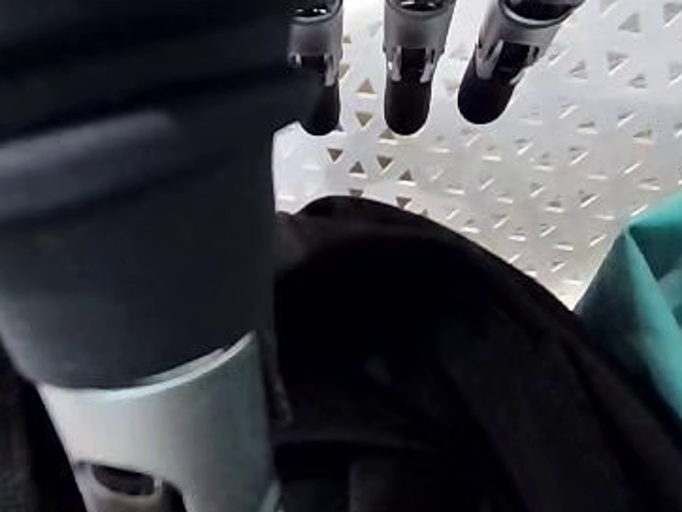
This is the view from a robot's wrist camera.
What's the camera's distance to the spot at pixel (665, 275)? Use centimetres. The spot at pixel (665, 275) sits about 16.9 cm away.
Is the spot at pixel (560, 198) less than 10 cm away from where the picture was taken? no
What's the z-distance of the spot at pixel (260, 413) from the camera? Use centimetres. Its depth is about 7.2 cm.
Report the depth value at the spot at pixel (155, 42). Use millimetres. 43 mm.
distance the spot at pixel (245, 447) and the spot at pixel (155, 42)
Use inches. I get 1.9 in.
